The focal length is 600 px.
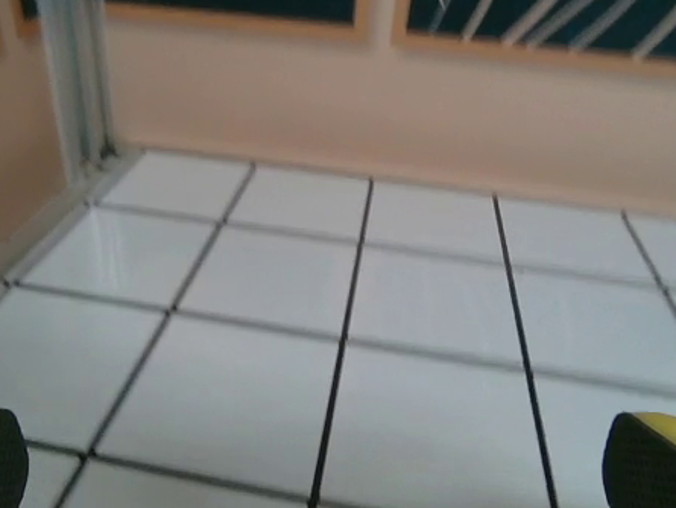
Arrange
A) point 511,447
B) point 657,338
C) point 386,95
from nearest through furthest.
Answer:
point 511,447 → point 657,338 → point 386,95

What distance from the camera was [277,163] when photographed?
0.518 meters

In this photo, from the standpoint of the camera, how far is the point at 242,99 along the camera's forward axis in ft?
1.708

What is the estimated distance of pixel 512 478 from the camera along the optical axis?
27.3 cm

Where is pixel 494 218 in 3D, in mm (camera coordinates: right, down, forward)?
(119, -28, 466)

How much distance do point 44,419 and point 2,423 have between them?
21.0 cm

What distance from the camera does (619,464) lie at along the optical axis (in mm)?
94

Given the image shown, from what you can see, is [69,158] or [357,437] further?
[69,158]

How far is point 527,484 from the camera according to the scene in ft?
0.888

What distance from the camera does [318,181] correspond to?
494mm

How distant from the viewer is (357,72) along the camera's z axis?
1.621 ft

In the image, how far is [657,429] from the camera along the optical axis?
0.280 ft

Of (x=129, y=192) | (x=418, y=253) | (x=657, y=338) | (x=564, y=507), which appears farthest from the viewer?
(x=129, y=192)

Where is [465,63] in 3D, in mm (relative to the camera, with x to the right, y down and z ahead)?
(102, -153, 479)

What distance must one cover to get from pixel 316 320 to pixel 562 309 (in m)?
0.153

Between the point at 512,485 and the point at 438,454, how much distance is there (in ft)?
0.110

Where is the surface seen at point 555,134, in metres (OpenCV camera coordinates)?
(0.178, -0.099, 0.498)

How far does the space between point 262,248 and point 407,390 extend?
147 millimetres

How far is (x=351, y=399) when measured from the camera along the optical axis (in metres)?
0.301

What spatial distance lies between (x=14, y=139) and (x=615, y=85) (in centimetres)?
47.3

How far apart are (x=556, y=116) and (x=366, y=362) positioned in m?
0.288

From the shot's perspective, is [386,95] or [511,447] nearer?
[511,447]
